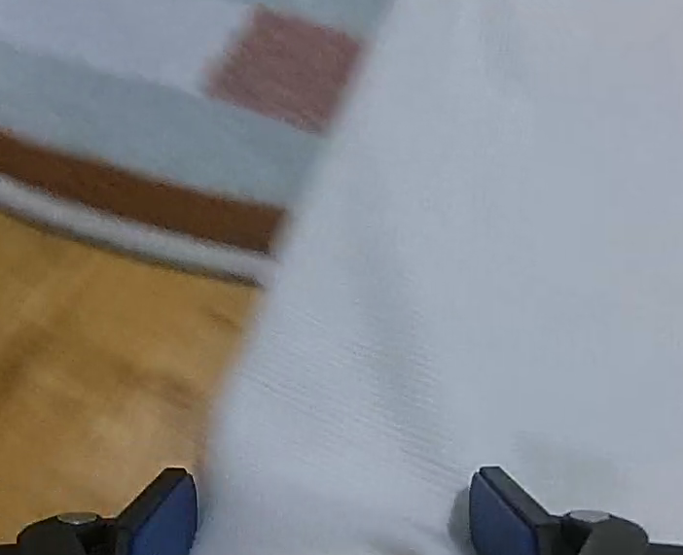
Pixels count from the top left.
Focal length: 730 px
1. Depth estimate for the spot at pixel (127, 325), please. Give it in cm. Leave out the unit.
19.0
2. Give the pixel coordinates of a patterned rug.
(84, 73)
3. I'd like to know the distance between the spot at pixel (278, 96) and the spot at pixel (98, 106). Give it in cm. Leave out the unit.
6.0
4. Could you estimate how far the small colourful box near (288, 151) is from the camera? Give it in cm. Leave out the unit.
Not visible.
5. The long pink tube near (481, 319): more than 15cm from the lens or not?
No long pink tube in view.
